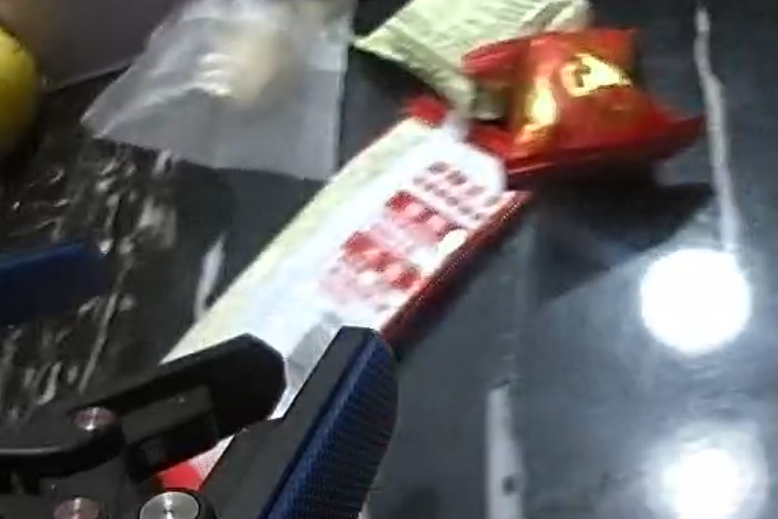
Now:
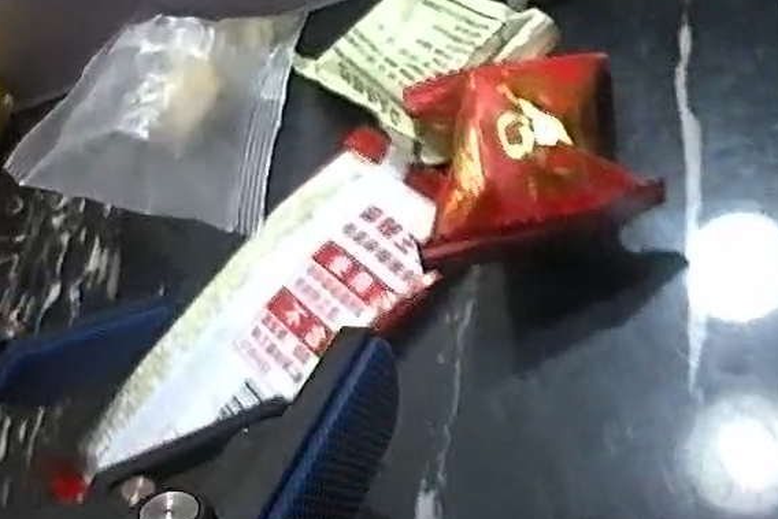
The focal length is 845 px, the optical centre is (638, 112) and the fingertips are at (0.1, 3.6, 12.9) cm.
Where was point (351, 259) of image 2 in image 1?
[423, 205]
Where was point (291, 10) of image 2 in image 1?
out of view
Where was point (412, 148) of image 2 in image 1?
[471, 106]
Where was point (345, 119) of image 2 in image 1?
[399, 91]
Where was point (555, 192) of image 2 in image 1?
[616, 123]
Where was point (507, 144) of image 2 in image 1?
[571, 86]
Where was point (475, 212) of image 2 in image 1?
[548, 140]
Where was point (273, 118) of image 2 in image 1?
[335, 85]
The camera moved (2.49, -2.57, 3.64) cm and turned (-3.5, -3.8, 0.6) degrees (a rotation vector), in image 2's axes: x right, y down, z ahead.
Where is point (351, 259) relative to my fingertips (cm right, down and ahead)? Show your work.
Match in image 1: (423, 205)
Lens distortion: large, but it mostly cancels out here
With the camera's turn undone = (423, 205) rotated by (3.5, 3.8, -0.6) degrees = (483, 154)
Parallax in x = 483 − 351 = 132 px
Pixels from centre = 483 − 638 = -155 px
Depth = (focal length × move right − pixels from centre × move ahead) / parallax = (845 × 2.49 − (-155) × 3.64) / 132 = (2104.05 − (-564.2)) / 132 = 2668.25 / 132 = 20.2 cm
Right of the camera ≈ -7.2 cm
Down from the camera ≈ 3.7 cm
From the fingertips = (right, down, depth) − fingertips = (-7.2, 3.7, 20.2) − (0.1, 3.6, 12.9) = (-7.3, 0.1, 7.3) cm
Between the fingers? no
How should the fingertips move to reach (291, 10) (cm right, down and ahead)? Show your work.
Match in image 1: out of view, so can't triangulate
Estimated depth ≈ 27.5 cm
Right of the camera ≈ -12.1 cm
Down from the camera ≈ -3.5 cm
From the fingertips = (right, down, depth) − fingertips = (-12.1, -3.5, 27.5) − (0.1, 3.6, 12.9) = (-12.2, -7.1, 14.6) cm
Between the fingers? no
